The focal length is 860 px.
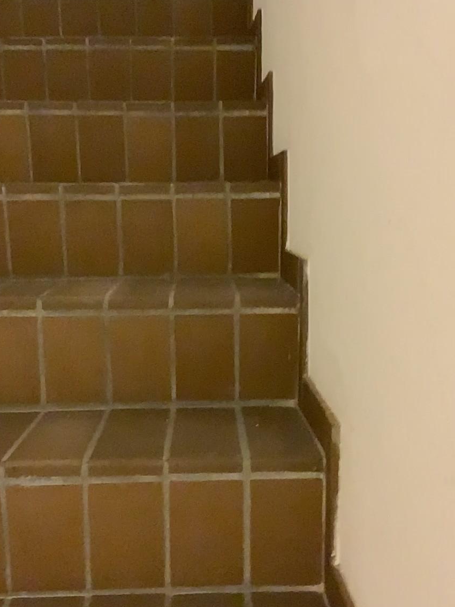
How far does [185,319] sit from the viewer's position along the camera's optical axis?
1385 millimetres

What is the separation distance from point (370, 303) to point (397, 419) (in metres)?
0.16

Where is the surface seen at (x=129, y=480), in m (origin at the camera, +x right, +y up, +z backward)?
(-0.13, -0.23, -1.12)

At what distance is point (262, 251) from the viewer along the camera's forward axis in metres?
1.66

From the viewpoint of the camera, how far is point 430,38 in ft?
2.22

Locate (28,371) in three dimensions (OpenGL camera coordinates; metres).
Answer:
(-0.32, -0.11, -1.39)

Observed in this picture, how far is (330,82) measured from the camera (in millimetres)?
1147

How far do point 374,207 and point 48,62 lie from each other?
1.49 m

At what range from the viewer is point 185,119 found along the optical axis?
1981mm

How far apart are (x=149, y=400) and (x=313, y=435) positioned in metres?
0.33

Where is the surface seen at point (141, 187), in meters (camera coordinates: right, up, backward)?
(-0.17, 0.23, -1.67)

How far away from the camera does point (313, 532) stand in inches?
44.9

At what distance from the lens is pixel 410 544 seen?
0.76m

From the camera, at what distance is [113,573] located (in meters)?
1.15

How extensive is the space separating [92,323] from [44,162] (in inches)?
24.2

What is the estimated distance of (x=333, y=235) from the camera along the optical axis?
1.12 m
